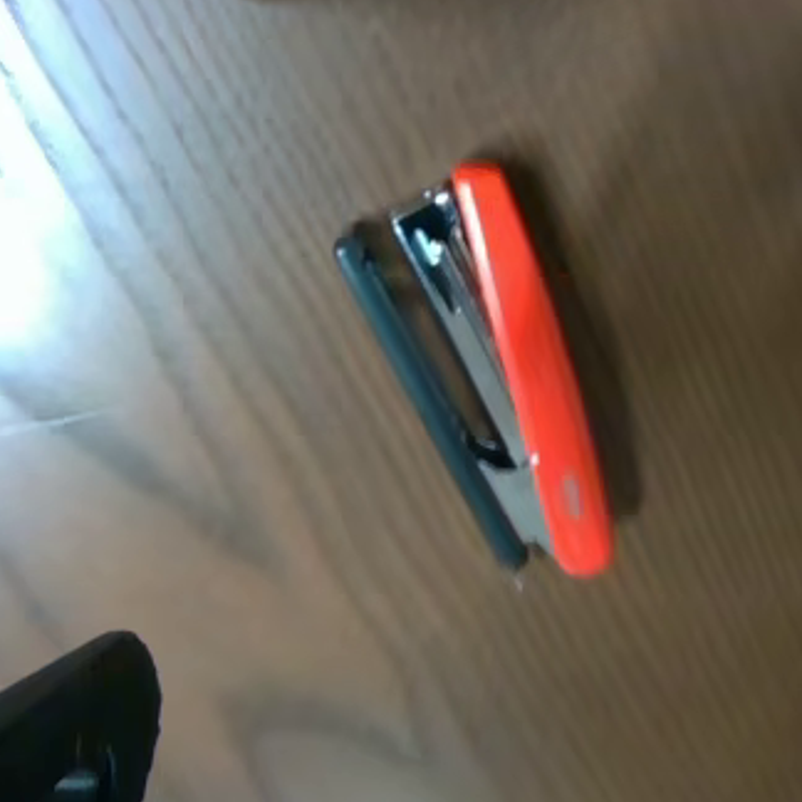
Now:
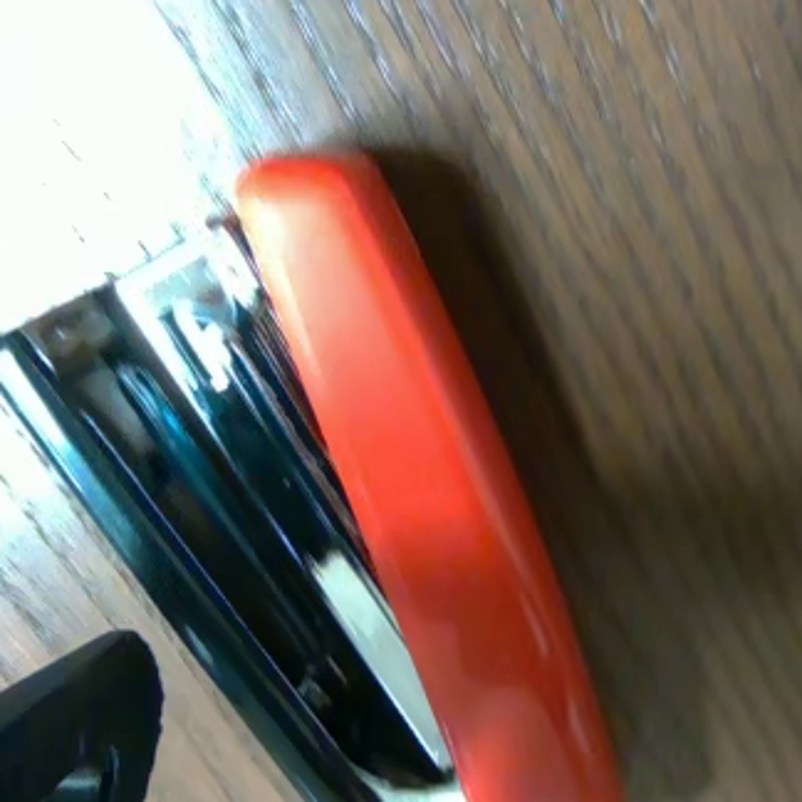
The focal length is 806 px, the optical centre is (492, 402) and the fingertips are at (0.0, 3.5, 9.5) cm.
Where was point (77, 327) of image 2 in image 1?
[372, 238]
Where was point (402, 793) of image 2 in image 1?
[495, 470]
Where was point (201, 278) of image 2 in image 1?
[429, 217]
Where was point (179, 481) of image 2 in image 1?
[411, 308]
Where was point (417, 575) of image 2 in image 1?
[514, 334]
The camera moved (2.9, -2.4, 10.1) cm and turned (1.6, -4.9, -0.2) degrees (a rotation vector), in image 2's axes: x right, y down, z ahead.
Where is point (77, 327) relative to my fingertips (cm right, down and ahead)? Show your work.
Match in image 1: (372, 238)
Lens distortion: small
With the camera's turn undone = (372, 238) rotated by (-1.6, 4.9, 0.2) degrees = (443, 262)
Parallax in x = 443 - 77 = 366 px
Pixels from centre = 443 - 492 = -49 px
Depth = (focal length * move right - pixels from centre * move ahead) / parallax = (806 * 2.9 - (-49) * 10.1) / 366 = (2337.4 - (-494.9)) / 366 = 2832.3 / 366 = 7.7 cm
Right of the camera = (x - centre x) * depth / focal length = (77 - 492) * 7.7 / 806 = -4.0 cm
Down from the camera = (y - centre y) * depth / focal length = (327 - 402) * 7.7 / 806 = -0.7 cm
From the fingertips = (right, down, depth) - fingertips = (-4.0, -0.7, 7.7) - (0.0, 3.5, 9.5) = (-4.0, -4.2, -1.8) cm
Between the fingers? no
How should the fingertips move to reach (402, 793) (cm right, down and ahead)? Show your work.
Match in image 1: (495, 470)
Lens distortion: small
With the camera's turn undone = (495, 470) rotated by (-1.6, 4.9, 0.2) degrees = (564, 493)
Parallax in y = 493 - 793 = -300 px
Pixels from centre = 493 - 402 = 91 px
Depth = (focal length * move down - pixels from centre * move ahead) / parallax = (806 * (-2.4) - 91 * 10.1) / (-300) = (-1934.4 - 919.1) / (-300) = -2853.5 / (-300) = 9.5 cm
Right of the camera = (x - centre x) * depth / focal length = (402 - 492) * 9.5 / 806 = -1.1 cm
Down from the camera = (y - centre y) * depth / focal length = (793 - 402) * 9.5 / 806 = 4.6 cm
From the fingertips = (right, down, depth) - fingertips = (-1.1, 4.6, 9.5) - (0.0, 3.5, 9.5) = (-1.1, 1.1, 0.0) cm
Between the fingers? maybe
